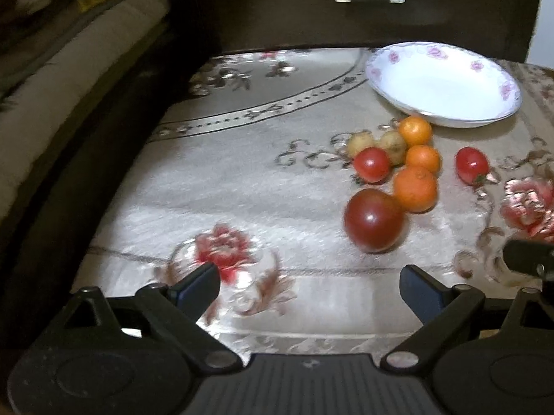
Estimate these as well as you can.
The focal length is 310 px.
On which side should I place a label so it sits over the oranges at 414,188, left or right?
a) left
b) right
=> b
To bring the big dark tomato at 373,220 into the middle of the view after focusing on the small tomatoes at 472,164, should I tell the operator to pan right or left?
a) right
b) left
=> b
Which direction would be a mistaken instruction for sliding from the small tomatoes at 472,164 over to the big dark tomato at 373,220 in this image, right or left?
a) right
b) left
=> a
